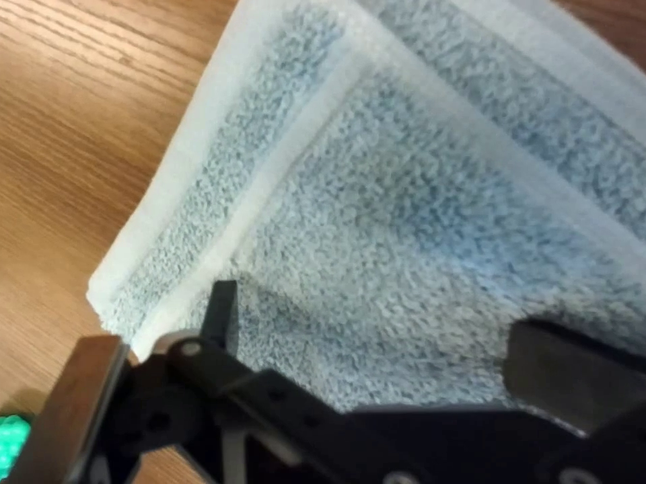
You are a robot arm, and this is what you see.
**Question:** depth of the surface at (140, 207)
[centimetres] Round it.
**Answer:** Somewhere near 19 cm.

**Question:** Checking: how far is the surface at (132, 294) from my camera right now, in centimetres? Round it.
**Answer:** It's 20 cm away.

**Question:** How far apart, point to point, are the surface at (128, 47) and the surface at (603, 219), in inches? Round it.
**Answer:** Around 6 in, point to point.

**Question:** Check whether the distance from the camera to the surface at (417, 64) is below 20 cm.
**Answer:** Yep

